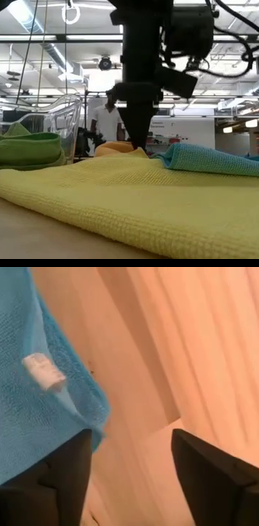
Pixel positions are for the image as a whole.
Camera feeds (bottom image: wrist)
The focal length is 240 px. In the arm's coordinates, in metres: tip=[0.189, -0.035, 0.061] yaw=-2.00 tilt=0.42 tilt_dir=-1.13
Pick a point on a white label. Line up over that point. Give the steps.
White label: at (44, 371)
Spot straight below the gripper: (99, 417)
Error right in the image ≈ -0.042 m
Error up in the image ≈ 0.034 m
Image right, in the arm's axes = (cos(yaw), sin(yaw)) = (cos(-2.00), sin(-2.00)) = (-0.416, -0.909)
Image up, in the arm's axes = (-sin(yaw), cos(yaw)) = (0.909, -0.416)
Move = error right * image right + error up * image up = -0.042 * (-0.416, -0.909) + 0.034 * (0.909, -0.416) = (0.048, 0.024) m
New position = tip + move = (0.189, -0.035) + (0.048, 0.024) = (0.237, -0.011) m
Length of the move = sqrt(0.048^2 + 0.024^2) = 0.054 m
Lined up before the move (within 0.02 m)? 0.054 >= 0.02, so no
